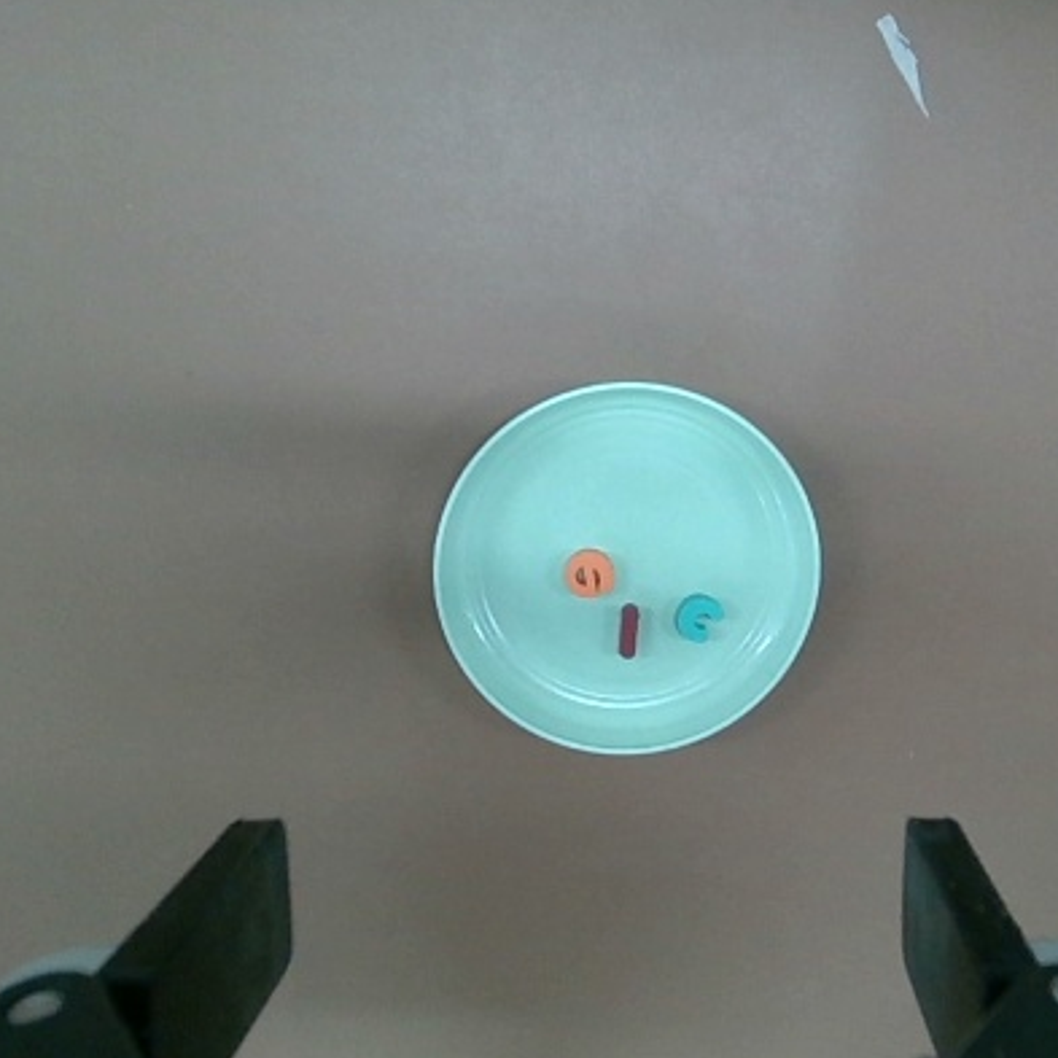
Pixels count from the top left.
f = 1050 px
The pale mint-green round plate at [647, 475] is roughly 19.8 centimeters across.
